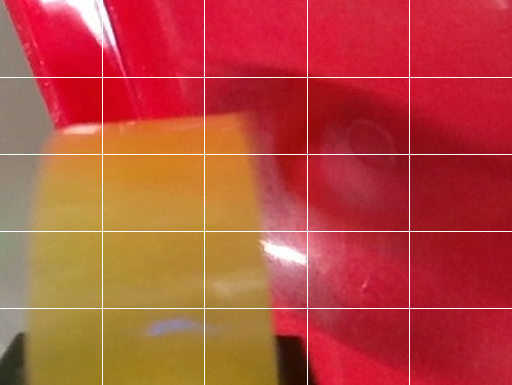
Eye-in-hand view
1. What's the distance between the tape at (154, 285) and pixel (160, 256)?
Around 0.6 cm.
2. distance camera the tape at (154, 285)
Around 12.9 cm.
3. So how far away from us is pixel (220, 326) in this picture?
Around 12.8 cm.
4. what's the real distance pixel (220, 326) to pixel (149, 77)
Around 13.9 cm.
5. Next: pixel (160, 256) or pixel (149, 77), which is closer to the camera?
Pixel (160, 256).
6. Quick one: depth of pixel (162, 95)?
Around 24.4 cm.
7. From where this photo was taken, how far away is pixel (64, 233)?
Around 13.3 cm.
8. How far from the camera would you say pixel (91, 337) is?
Around 12.6 cm.
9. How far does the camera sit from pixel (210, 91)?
Around 22.2 cm.
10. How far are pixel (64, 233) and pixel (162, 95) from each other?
Around 12.0 cm.
